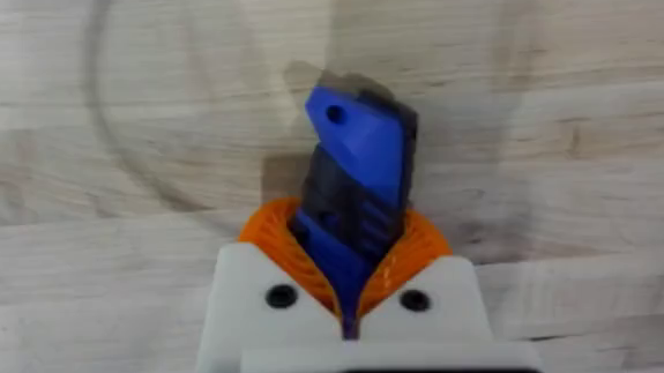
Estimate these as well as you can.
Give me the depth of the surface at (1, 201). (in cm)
19.6
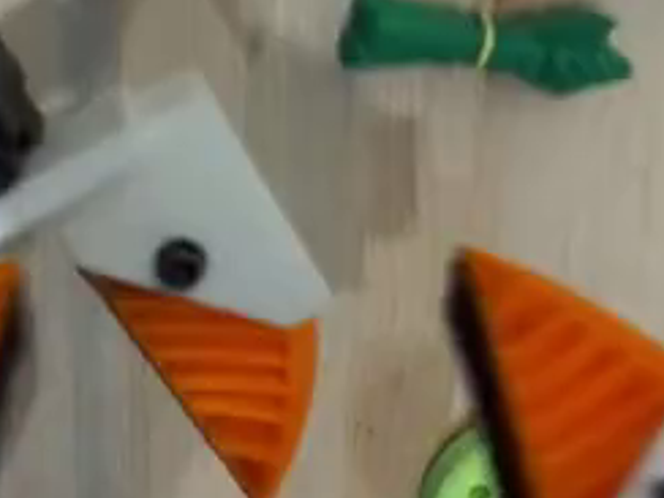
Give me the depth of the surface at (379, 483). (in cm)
43.9
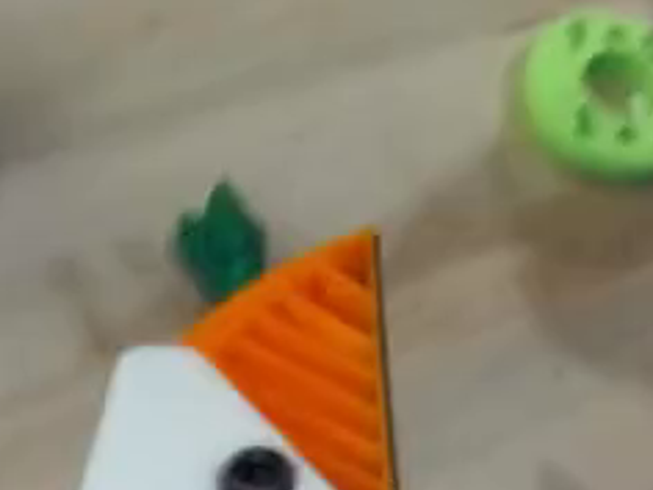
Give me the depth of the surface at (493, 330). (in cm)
41.3
